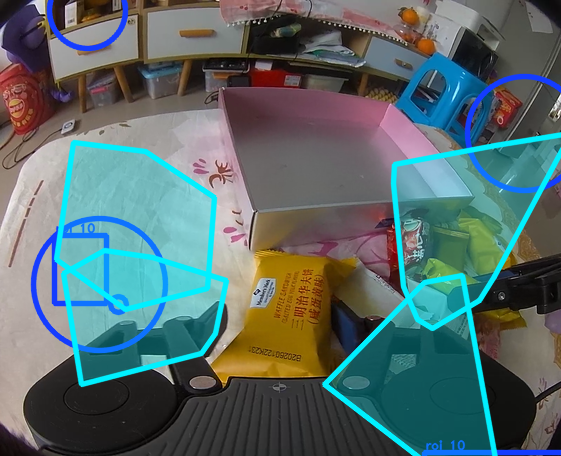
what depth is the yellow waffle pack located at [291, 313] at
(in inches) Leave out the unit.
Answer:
5.0
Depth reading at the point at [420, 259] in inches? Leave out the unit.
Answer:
7.6
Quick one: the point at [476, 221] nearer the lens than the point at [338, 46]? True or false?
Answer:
true
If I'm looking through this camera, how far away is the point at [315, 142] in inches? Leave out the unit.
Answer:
11.6
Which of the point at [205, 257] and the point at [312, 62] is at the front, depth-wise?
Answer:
point at [205, 257]
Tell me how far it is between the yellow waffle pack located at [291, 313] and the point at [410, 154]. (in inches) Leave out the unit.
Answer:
11.9
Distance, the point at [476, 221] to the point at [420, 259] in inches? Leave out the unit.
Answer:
4.7
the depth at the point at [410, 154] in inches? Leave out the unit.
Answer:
12.4
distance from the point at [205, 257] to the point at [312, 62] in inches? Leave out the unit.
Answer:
41.7
